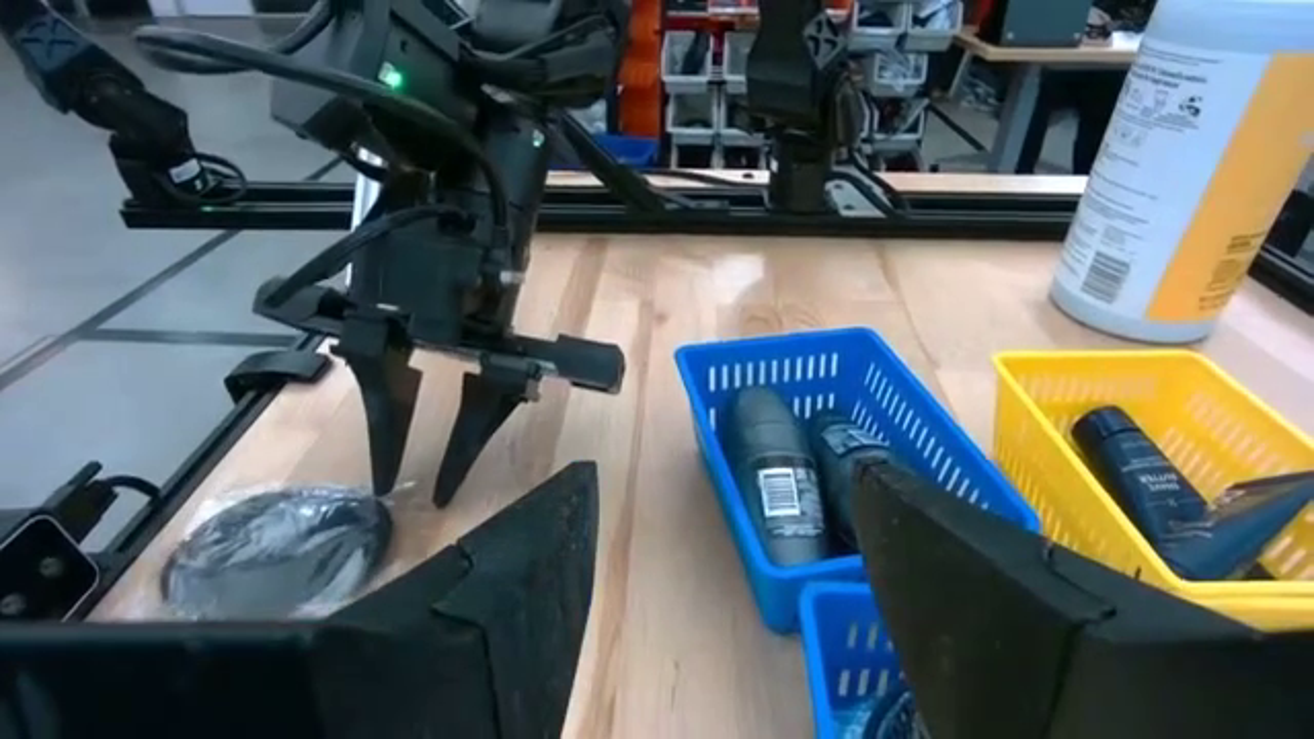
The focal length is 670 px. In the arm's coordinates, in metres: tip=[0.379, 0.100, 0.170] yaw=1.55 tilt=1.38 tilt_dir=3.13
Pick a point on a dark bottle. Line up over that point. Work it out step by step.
Dark bottle: pixel (775, 477)
Going straight down, the gripper lands: below the image
Gap right in the image ≈ 0.035 m
Gap up in the image ≈ 0.148 m
Image right, in the arm's axes = (cos(yaw), sin(yaw)) = (cos(1.55), sin(1.55)) = (0.021, 1.000)
Image up, in the arm's axes = (-sin(yaw), cos(yaw)) = (-1.000, 0.021)
Move = gap right × image right + gap up × image up = 0.035 × (0.021, 1.000) + 0.148 × (-1.000, 0.021) = (-0.147, 0.038) m
Goal = tip + move = (0.379, 0.100) + (-0.147, 0.038) = (0.232, 0.138) m
Length of the move = √((-0.147)² + 0.038²) = 0.152 m
Lined up before the move (within 0.02 m)? 0.152 ≥ 0.02, so no
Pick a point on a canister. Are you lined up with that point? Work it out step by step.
Canister: pixel (1195, 169)
Going straight down, the gripper lands: below the image
Gap right in the image ≈ 0.307 m
Gap up in the image ≈ 0.320 m
Image right, in the arm's axes = (cos(yaw), sin(yaw)) = (cos(1.55), sin(1.55)) = (0.021, 1.000)
Image up, in the arm's axes = (-sin(yaw), cos(yaw)) = (-1.000, 0.021)
Move = gap right × image right + gap up × image up = 0.307 × (0.021, 1.000) + 0.320 × (-1.000, 0.021) = (-0.314, 0.314) m
Goal = tip + move = (0.379, 0.100) + (-0.314, 0.314) = (0.065, 0.414) m
Length of the move = √((-0.314)² + 0.314²) = 0.444 m
Lined up (within 0.02 m)? 0.444 ≥ 0.02, so no
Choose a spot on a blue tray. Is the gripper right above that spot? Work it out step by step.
Blue tray: pixel (883, 411)
Going straight down, the gripper lands: below the image
Gap right in the image ≈ 0.099 m
Gap up in the image ≈ 0.201 m
Image right, in the arm's axes = (cos(yaw), sin(yaw)) = (cos(1.55), sin(1.55)) = (0.021, 1.000)
Image up, in the arm's axes = (-sin(yaw), cos(yaw)) = (-1.000, 0.021)
Move = gap right × image right + gap up × image up = 0.099 × (0.021, 1.000) + 0.201 × (-1.000, 0.021) = (-0.199, 0.103) m
Goal = tip + move = (0.379, 0.100) + (-0.199, 0.103) = (0.180, 0.203) m
Length of the move = √((-0.199)² + 0.103²) = 0.224 m
Lined up (within 0.02 m)? 0.224 ≥ 0.02, so no
